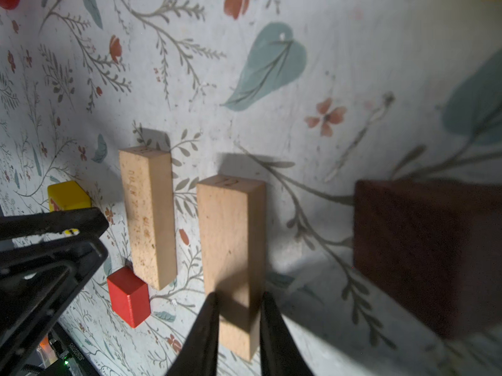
Which side of the dark brown block located at column 452, row 248 do I nudge, right or left, so it ends up closer to the middle of the image? Answer: Right.
If the dark brown block located at column 452, row 248 were moved to the other side of the small red cube located at column 128, row 289, which way would it travel in the picture, left or right? Answer: Left.
Suppose the lens faces north horizontally: is the small red cube located at column 128, row 289 more to the east or west of the image centre? Answer: West.
